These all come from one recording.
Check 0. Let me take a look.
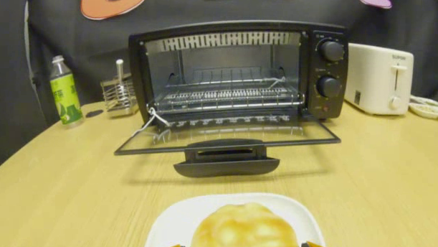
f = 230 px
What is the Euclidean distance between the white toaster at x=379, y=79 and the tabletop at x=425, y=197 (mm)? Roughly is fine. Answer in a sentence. The direct distance between the white toaster at x=379, y=79 and the tabletop at x=425, y=197 works out to 286 millimetres.
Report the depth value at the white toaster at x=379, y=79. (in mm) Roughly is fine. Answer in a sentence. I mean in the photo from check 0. The depth at the white toaster at x=379, y=79 is 360 millimetres.
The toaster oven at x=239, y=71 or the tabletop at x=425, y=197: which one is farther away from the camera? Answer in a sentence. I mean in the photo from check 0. Looking at the toaster oven at x=239, y=71 and the tabletop at x=425, y=197, the one further back is the toaster oven.
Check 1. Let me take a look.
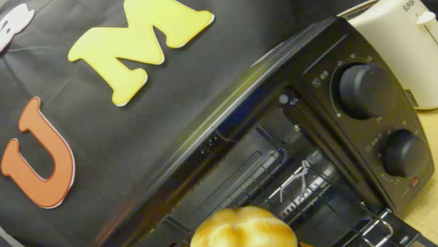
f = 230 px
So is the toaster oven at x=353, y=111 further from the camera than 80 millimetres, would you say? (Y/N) Y
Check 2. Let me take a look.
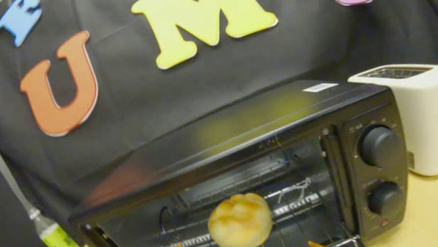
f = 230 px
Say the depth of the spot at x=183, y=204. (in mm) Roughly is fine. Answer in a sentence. Judging by eye, the spot at x=183, y=204 is 372 millimetres from the camera.
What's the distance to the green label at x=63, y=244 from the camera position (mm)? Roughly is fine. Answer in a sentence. In this image, the depth of the green label at x=63, y=244 is roughly 326 millimetres.
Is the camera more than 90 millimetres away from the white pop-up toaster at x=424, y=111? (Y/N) Y
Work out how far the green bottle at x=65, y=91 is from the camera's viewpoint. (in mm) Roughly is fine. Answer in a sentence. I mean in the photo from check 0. The distance between the camera and the green bottle at x=65, y=91 comes out to 463 millimetres.
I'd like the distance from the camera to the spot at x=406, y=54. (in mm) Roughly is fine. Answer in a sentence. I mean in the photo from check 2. The spot at x=406, y=54 lies at roughly 545 millimetres from the camera.
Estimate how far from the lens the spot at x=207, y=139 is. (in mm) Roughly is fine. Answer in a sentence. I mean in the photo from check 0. The spot at x=207, y=139 lies at roughly 356 millimetres from the camera.
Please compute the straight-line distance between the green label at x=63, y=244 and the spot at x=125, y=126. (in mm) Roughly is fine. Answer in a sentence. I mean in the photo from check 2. The distance of the green label at x=63, y=244 from the spot at x=125, y=126 is about 368 millimetres.
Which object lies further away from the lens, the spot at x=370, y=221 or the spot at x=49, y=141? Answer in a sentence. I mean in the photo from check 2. For the spot at x=370, y=221 versus the spot at x=49, y=141, the deeper object is the spot at x=49, y=141.
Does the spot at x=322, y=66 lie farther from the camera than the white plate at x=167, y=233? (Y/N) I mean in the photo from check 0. Y
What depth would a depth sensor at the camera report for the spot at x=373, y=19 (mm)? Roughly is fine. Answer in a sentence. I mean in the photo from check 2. The spot at x=373, y=19 lies at roughly 540 millimetres from the camera.
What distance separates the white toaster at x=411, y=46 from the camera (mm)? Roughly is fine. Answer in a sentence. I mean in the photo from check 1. The estimated depth of the white toaster at x=411, y=46 from the camera is 161 millimetres.
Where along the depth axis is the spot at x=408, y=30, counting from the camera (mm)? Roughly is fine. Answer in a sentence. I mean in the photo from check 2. The depth of the spot at x=408, y=30 is 533 millimetres.
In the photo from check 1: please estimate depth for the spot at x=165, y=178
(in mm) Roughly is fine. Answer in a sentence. The spot at x=165, y=178 lies at roughly 109 millimetres from the camera.
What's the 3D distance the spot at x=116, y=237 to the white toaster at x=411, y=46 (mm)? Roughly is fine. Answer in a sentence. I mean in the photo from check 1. As the crow flies, the spot at x=116, y=237 to the white toaster at x=411, y=46 is 313 millimetres.
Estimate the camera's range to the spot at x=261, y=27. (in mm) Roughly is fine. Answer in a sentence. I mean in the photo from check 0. The distance between the lens and the spot at x=261, y=27 is 306 millimetres.
